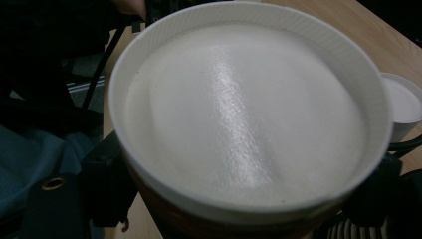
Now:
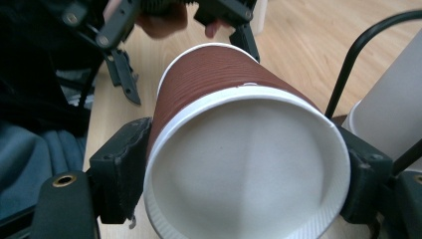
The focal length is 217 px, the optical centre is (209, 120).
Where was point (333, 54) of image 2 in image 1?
hidden
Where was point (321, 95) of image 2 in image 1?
hidden
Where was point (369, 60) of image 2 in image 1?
hidden
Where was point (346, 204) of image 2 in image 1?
on the gripper
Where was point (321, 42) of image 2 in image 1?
hidden
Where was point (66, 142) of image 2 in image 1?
[83, 144]
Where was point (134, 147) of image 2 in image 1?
on the gripper
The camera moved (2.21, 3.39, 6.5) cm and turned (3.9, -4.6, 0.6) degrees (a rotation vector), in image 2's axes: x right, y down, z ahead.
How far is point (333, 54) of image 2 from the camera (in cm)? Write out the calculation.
Match in image 1: hidden, so can't triangulate
Depth ≈ 31.3 cm
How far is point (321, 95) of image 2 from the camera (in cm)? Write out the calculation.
Match in image 1: hidden, so can't triangulate
Depth ≈ 27.0 cm
